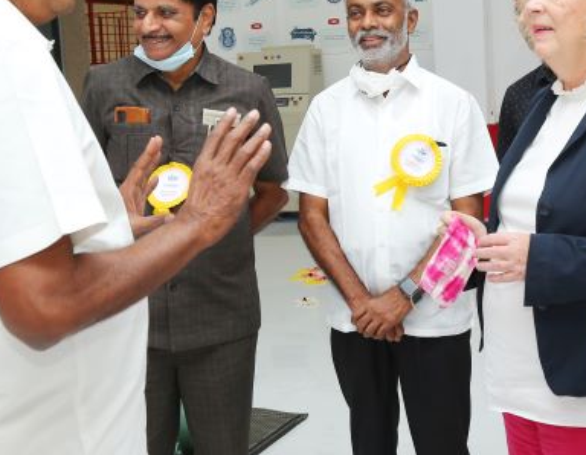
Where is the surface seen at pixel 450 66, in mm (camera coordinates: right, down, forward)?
(1529, -1560, 9074)

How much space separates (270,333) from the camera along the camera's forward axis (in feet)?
18.7

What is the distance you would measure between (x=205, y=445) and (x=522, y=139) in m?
1.23

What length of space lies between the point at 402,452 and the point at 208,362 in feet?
4.93

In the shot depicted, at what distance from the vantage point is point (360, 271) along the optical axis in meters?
2.57

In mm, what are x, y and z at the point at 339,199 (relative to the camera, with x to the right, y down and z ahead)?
(129, -78, 2613)

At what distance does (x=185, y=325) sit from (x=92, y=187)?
130 cm

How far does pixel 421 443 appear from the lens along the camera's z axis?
8.35 feet

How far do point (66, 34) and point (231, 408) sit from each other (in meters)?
7.82

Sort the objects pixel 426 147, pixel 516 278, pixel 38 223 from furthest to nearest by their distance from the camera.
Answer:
1. pixel 426 147
2. pixel 516 278
3. pixel 38 223

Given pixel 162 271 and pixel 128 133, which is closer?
pixel 162 271

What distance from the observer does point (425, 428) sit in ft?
8.26

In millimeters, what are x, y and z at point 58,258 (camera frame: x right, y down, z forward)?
(-294, 39, 1233)

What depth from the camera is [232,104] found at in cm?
258

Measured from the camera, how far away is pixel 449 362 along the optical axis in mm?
2491

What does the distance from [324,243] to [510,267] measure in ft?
2.73

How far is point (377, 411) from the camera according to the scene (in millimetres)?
2574

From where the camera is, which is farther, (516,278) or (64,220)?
(516,278)

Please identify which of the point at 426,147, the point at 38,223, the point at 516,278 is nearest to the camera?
the point at 38,223

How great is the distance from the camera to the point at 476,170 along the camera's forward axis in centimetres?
257

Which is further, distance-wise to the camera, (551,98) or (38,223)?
(551,98)

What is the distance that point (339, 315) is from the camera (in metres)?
2.57

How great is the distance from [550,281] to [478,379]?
2952mm
